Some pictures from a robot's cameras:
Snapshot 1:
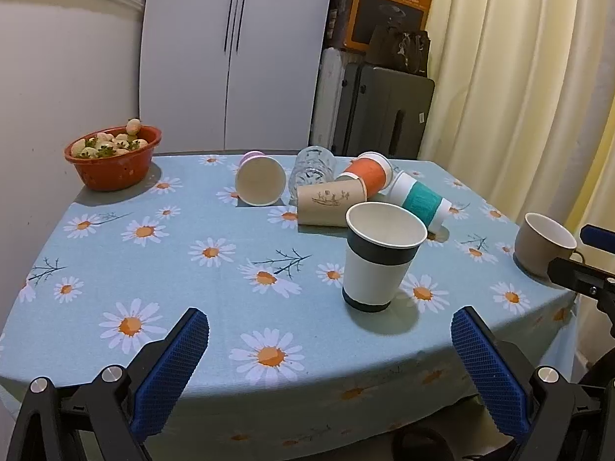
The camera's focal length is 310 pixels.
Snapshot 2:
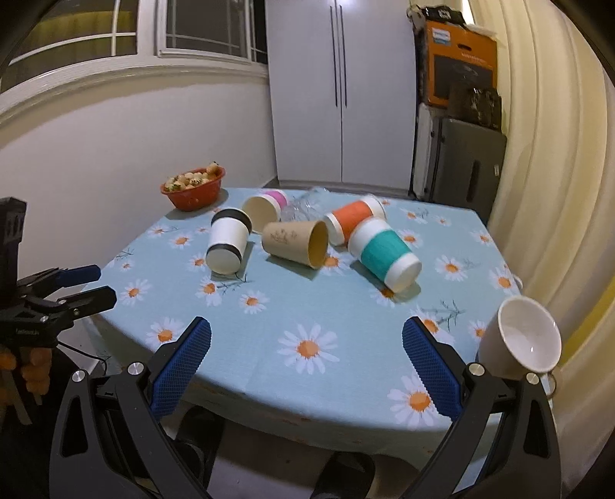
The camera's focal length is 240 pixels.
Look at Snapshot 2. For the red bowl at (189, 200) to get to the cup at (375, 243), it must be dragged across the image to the right.
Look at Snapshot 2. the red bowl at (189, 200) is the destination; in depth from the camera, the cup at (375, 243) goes farther
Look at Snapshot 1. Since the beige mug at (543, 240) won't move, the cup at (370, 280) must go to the right in the image to meet it.
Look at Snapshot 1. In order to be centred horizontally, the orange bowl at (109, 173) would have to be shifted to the right.
